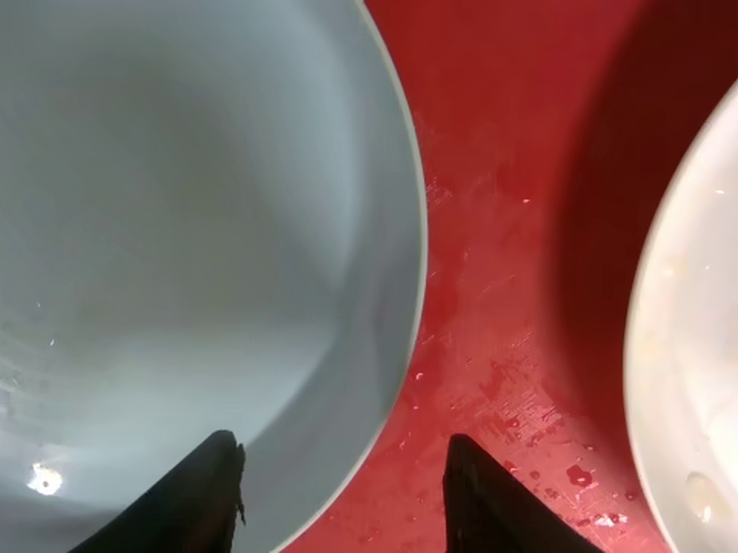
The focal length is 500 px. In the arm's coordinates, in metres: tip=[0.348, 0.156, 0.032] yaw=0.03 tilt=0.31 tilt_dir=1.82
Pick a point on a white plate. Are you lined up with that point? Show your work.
White plate: pixel (139, 266)
Going straight down, the gripper lands at: (347, 393)
Gap right in the picture ≈ -0.055 m
Gap up in the picture ≈ 0.032 m
Picture right, in the arm's axes = (cos(yaw), sin(yaw)) = (cos(0.03), sin(0.03)) = (1.000, 0.030)
Picture up, in the arm's axes = (-sin(yaw), cos(yaw)) = (-0.030, 1.000)
Move = gap right × picture right + gap up × picture up = -0.055 × (1.000, 0.030) + 0.032 × (-0.030, 1.000) = (-0.056, 0.030) m
Target = tip + move = (0.348, 0.156) + (-0.056, 0.030) = (0.292, 0.186) m
Length of the move = √((-0.056)² + 0.030²) = 0.064 m
Lined up (within 0.02 m)? 0.064 ≥ 0.02, so no
